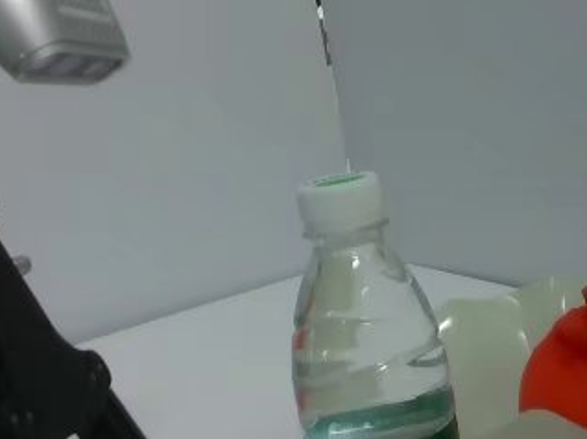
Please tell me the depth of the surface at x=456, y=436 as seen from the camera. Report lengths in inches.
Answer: 17
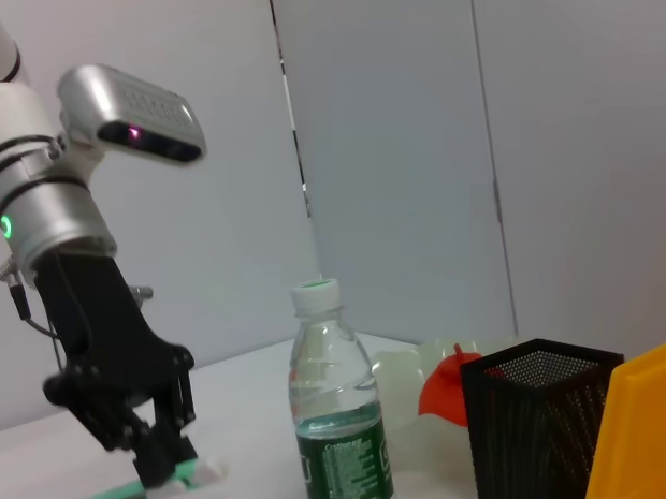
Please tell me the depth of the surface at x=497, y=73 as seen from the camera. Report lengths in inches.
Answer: 26
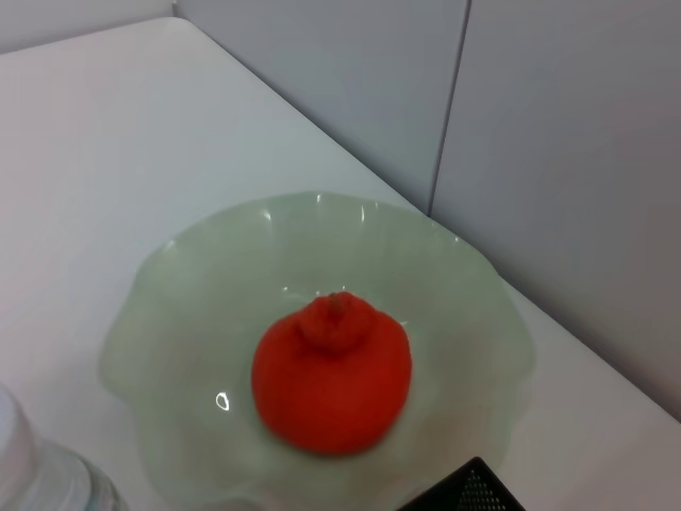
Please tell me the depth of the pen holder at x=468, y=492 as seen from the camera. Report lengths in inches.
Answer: 9
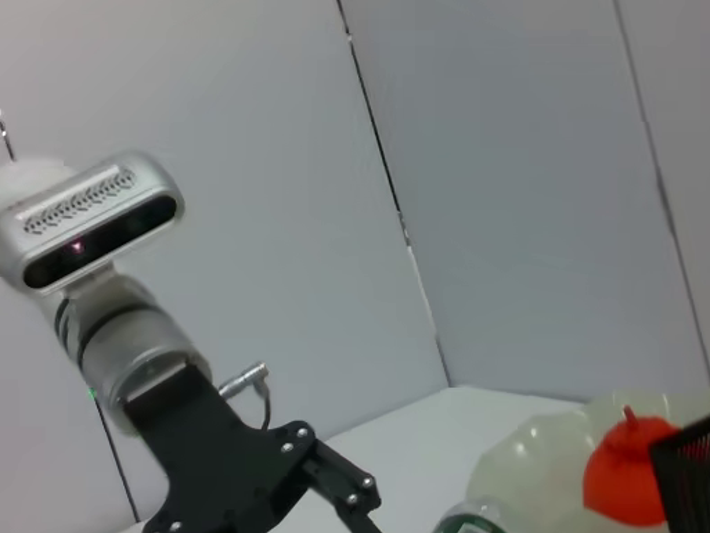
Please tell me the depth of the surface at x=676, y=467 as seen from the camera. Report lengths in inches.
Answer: 15
